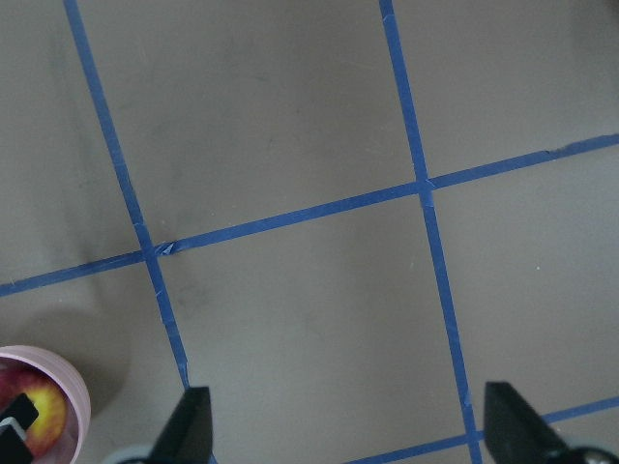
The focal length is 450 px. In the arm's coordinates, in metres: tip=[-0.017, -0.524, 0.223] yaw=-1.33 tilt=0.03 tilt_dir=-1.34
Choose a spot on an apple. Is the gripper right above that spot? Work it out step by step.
Apple: pixel (29, 381)
Spot straight below the gripper: (321, 275)
Offset right in the picture: about -0.228 m
Offset up in the picture: about -0.072 m
Picture right, in the arm's axes = (cos(yaw), sin(yaw)) = (cos(-1.33), sin(-1.33)) = (0.238, -0.971)
Picture up, in the arm's axes = (-sin(yaw), cos(yaw)) = (0.971, 0.238)
Move = offset right * picture right + offset up * picture up = -0.228 * (0.238, -0.971) + (-0.072) * (0.971, 0.238) = (-0.124, 0.204) m
Target = tip + move = (-0.017, -0.524) + (-0.124, 0.204) = (-0.141, -0.320) m
Distance to move = sqrt((-0.124)^2 + 0.204^2) = 0.239 m
Lined up (within 0.02 m)? 0.239 >= 0.02, so no
